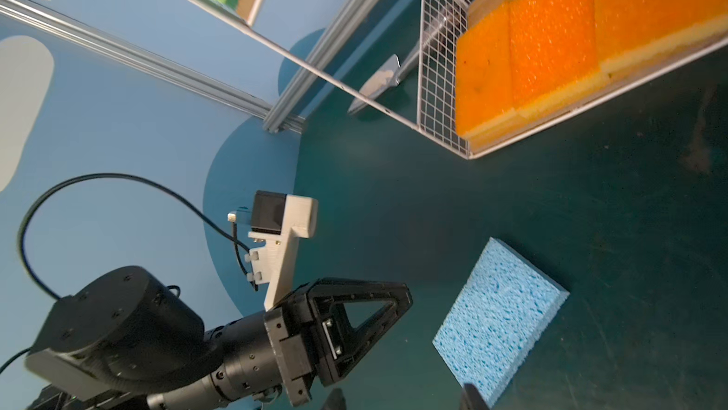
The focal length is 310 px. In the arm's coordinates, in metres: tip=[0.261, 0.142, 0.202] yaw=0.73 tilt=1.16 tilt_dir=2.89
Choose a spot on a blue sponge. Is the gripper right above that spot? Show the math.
Blue sponge: at (510, 300)
Where the gripper would land: (624, 378)
Error right in the image ≈ -0.069 m
Error up in the image ≈ 0.056 m
Image right, in the arm's axes = (cos(yaw), sin(yaw)) = (cos(0.73), sin(0.73)) = (0.745, 0.667)
Image up, in the arm's axes = (-sin(yaw), cos(yaw)) = (-0.667, 0.745)
Move = error right × image right + error up × image up = -0.069 × (0.745, 0.667) + 0.056 × (-0.667, 0.745) = (-0.089, -0.004) m
Goal = tip + move = (0.261, 0.142) + (-0.089, -0.004) = (0.172, 0.138) m
Distance to move = √((-0.089)² + (-0.004)²) = 0.089 m
Lined up (within 0.02 m)? 0.089 ≥ 0.02, so no
